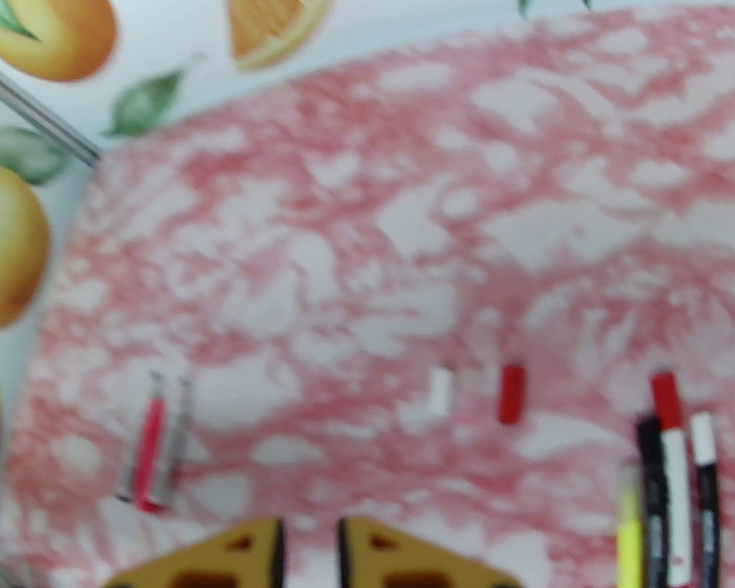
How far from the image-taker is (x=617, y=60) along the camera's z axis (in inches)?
15.27

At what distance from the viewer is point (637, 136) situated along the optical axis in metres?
0.353

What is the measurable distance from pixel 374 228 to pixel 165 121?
0.463m

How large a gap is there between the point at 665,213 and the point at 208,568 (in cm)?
37.0

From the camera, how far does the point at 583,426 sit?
29.4 cm

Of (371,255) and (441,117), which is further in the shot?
(441,117)

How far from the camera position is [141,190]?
64.0 cm

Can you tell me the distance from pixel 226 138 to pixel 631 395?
1.739 feet

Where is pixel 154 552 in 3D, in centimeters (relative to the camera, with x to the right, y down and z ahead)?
(-19.3, 24.4, 39.1)

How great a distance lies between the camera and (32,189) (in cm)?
70.5

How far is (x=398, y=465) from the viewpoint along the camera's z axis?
0.339 m

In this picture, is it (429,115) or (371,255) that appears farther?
(429,115)

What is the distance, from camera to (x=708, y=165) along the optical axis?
31.4cm

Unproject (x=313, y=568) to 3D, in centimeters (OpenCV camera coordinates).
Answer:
(-3.5, 20.3, 32.9)

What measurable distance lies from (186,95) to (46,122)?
292mm

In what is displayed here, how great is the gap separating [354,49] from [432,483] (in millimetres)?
482

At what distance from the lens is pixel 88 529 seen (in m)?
0.435

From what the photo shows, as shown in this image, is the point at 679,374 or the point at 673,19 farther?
the point at 673,19

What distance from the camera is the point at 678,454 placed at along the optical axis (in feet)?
0.806

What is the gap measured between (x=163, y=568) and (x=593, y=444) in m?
0.289

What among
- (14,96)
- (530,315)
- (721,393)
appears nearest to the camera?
(721,393)

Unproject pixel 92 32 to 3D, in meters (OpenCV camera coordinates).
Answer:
(-0.371, -0.368, 0.545)

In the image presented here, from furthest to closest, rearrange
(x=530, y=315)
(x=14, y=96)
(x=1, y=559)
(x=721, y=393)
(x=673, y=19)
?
(x=14, y=96) → (x=1, y=559) → (x=673, y=19) → (x=530, y=315) → (x=721, y=393)
